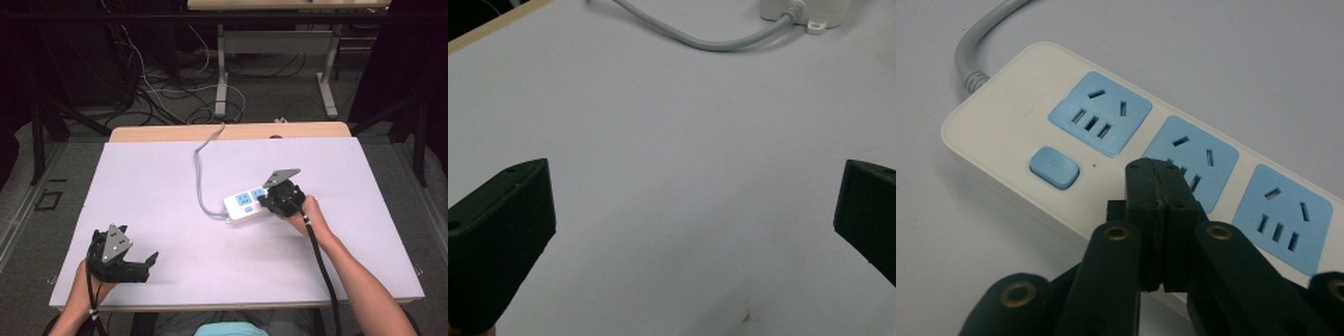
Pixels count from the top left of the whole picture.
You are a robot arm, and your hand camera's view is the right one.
End to end, the blue switch button at (1054, 168) spans about 1.8cm.
The true width of the blue switch button at (1054, 168) is 1.2cm.
By my estimate, the white power strip at (1001, 90) is 13.0cm from the camera.
The depth of the blue switch button at (1054, 168) is 11.4cm.
